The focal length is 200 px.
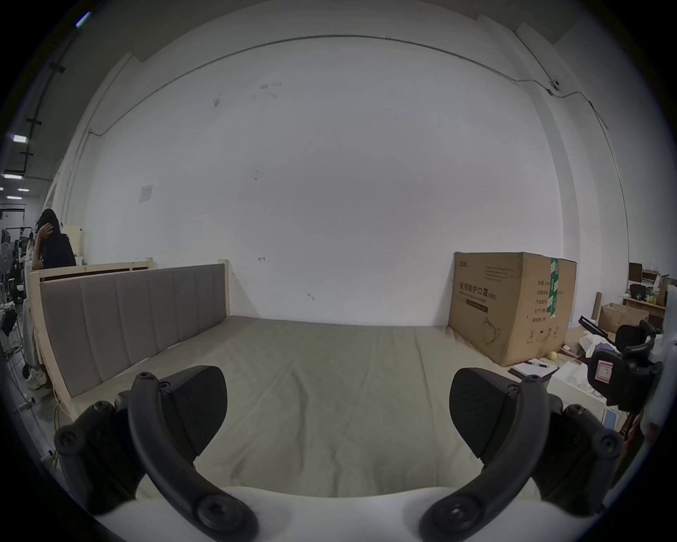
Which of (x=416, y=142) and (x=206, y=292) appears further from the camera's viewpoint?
(x=416, y=142)

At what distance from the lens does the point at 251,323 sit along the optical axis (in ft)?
3.770

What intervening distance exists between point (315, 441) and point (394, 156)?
149.4 cm

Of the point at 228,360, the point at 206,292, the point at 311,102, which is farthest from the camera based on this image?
the point at 311,102

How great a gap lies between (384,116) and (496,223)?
115.1 centimetres

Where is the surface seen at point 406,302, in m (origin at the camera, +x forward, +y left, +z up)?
(1.243, -0.437, -0.201)

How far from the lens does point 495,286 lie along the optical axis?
76.5 centimetres

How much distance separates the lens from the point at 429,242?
1.209 meters

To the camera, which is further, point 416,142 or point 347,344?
point 416,142

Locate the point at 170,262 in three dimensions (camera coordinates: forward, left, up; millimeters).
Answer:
(1280, 1393, 82)

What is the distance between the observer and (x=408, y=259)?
1.222 meters

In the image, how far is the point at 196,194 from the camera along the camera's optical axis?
1.234m

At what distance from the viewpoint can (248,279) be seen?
49.90 inches

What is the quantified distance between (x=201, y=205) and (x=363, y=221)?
1.213 m

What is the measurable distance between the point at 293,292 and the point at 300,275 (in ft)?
0.390

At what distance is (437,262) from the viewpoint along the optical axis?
3.992 ft

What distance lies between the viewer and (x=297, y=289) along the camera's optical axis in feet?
4.133

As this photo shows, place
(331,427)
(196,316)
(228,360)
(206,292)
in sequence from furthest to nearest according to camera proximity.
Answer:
(206,292)
(196,316)
(228,360)
(331,427)

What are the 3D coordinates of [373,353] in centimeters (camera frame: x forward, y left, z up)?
(84.8, -15.6, -36.6)

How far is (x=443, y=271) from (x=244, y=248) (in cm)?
133.9

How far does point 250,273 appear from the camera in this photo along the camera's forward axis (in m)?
1.264

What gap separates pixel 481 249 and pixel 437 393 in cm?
111.5

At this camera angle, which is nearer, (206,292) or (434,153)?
(206,292)
